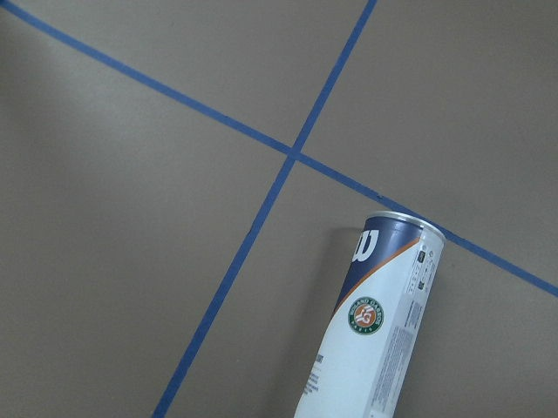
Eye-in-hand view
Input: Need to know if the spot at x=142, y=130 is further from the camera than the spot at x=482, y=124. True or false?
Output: False.
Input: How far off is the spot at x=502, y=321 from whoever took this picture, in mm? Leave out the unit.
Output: 422
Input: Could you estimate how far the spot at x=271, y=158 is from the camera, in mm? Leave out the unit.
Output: 428
